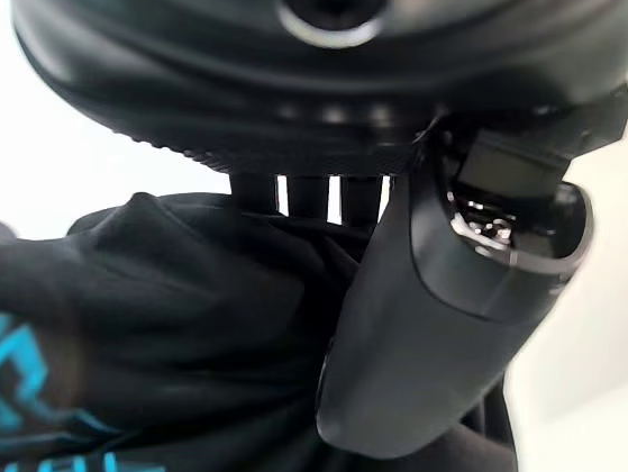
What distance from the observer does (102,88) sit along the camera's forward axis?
0.185ft

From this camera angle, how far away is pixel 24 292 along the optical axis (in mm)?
114

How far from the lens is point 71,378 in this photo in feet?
0.34

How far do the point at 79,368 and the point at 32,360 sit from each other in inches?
0.60

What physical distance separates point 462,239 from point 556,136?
2.3cm

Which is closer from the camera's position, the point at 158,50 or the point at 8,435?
the point at 158,50

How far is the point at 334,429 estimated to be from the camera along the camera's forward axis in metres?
0.09

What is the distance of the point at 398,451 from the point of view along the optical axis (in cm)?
8.6

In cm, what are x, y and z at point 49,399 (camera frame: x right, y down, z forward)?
(-7.5, 4.7, 10.2)

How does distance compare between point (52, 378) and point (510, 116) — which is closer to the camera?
point (510, 116)

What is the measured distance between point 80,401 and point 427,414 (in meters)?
0.10

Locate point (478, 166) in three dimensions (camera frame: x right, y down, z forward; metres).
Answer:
(0.026, -0.011, 0.052)

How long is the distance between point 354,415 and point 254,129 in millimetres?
68

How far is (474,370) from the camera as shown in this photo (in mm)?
62

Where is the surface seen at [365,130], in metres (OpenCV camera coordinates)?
(0.009, -0.019, 0.061)

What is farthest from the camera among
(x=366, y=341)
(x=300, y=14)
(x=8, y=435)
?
(x=8, y=435)

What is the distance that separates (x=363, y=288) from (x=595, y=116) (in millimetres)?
48

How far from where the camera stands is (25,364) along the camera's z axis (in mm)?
106

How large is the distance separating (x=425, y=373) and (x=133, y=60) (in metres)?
0.07

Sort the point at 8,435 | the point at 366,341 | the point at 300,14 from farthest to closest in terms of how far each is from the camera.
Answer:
the point at 8,435, the point at 366,341, the point at 300,14

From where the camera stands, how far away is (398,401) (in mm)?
74

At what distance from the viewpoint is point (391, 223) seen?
0.198 ft

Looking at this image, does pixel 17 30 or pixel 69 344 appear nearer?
pixel 17 30
